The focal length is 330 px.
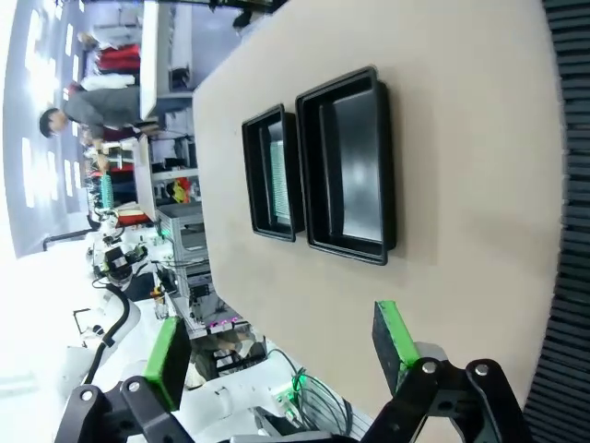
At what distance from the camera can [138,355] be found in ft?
7.48

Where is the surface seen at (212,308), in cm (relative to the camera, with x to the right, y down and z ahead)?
(-87.6, 80.7, 327.4)

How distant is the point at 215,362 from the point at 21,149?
4.04 meters

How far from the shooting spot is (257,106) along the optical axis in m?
0.54

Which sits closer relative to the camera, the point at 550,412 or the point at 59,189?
the point at 550,412

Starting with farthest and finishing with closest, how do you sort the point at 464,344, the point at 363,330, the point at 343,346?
the point at 343,346 → the point at 363,330 → the point at 464,344

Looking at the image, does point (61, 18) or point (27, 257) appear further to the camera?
point (61, 18)

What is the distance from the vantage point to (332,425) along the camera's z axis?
781 millimetres

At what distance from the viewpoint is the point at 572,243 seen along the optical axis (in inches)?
6.39

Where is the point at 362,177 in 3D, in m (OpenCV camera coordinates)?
(0.071, -0.057, 0.356)

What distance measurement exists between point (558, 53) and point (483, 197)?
129 millimetres

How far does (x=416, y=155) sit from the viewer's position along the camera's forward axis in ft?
0.95

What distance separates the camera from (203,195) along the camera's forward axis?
2.961 feet

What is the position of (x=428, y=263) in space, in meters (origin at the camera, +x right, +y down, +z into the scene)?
(0.124, 0.032, 0.300)

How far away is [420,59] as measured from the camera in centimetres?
26.0

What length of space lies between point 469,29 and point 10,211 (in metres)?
4.71

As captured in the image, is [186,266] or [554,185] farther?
[186,266]

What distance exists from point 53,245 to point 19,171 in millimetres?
1275

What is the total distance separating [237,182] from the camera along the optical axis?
0.67 meters

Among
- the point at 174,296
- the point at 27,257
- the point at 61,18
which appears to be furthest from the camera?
the point at 61,18

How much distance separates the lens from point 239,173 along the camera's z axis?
0.66 metres

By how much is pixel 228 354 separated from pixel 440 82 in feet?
10.82

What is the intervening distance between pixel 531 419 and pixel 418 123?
27.7 cm
